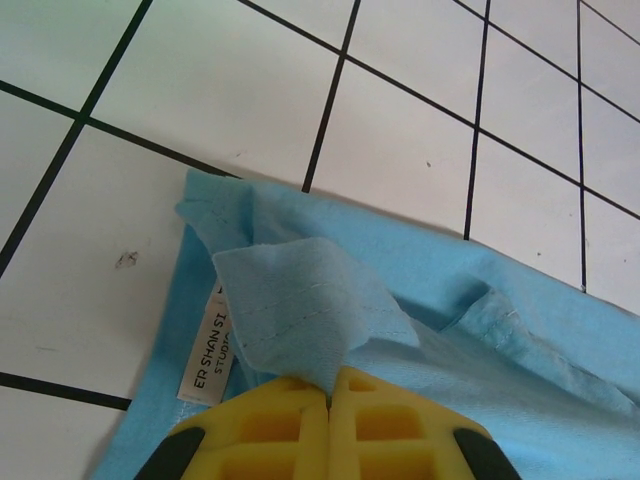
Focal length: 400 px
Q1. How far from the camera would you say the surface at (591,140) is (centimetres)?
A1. 30.6cm

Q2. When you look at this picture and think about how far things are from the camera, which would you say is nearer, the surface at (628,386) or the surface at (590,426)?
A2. the surface at (590,426)

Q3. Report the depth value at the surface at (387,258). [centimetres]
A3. 19.7cm

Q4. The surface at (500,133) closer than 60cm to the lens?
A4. yes

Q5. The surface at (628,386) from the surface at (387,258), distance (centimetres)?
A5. 19.7cm

